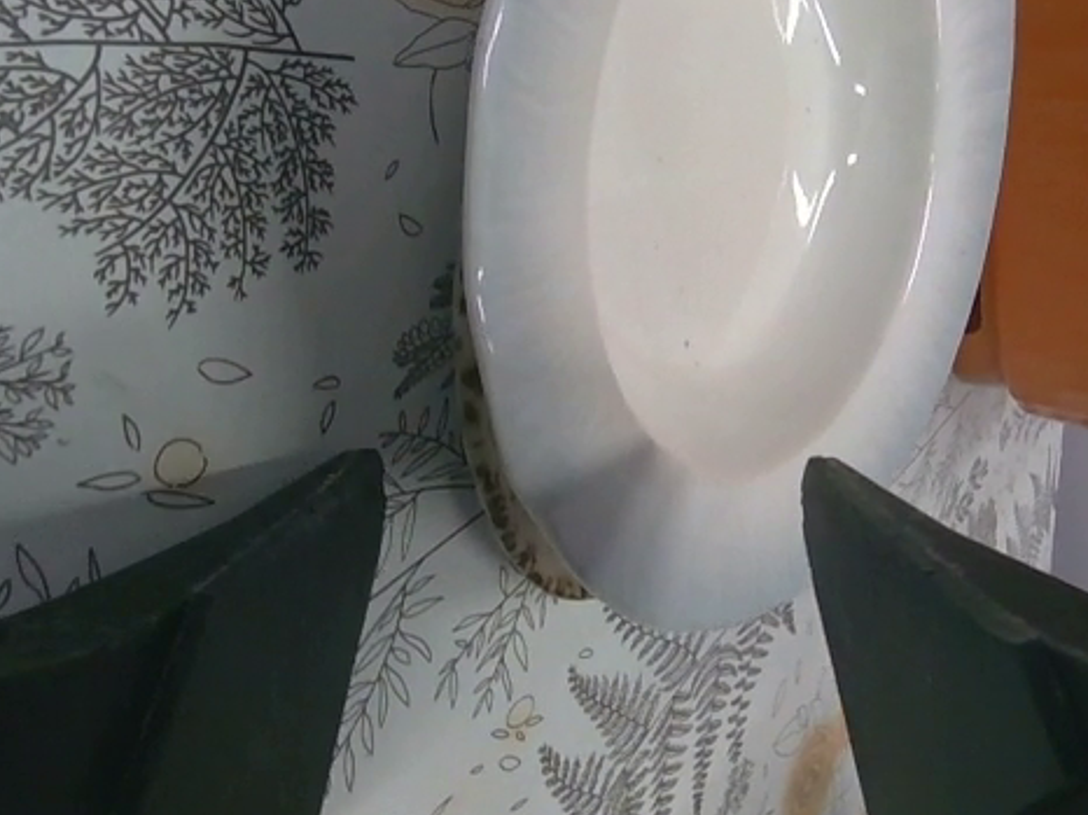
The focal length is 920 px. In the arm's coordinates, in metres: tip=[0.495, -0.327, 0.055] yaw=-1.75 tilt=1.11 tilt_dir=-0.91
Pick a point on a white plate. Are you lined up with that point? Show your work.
White plate: at (743, 85)
Going straight down, the gripper lands at: (589, 474)
Offset right in the picture: about 0.066 m
Offset up in the picture: about 0.070 m
Picture right, in the arm's axes = (cos(yaw), sin(yaw)) = (cos(-1.75), sin(-1.75)) = (-0.178, -0.984)
Picture up, in the arm's axes = (-sin(yaw), cos(yaw)) = (0.984, -0.178)
Move = offset right * picture right + offset up * picture up = 0.066 * (-0.178, -0.984) + 0.070 * (0.984, -0.178) = (0.057, -0.077) m
Target = tip + move = (0.495, -0.327) + (0.057, -0.077) = (0.552, -0.404) m
Length of the move = sqrt(0.057^2 + (-0.077)^2) = 0.096 m
Lined up (within 0.02 m)? 0.096 >= 0.02, so no
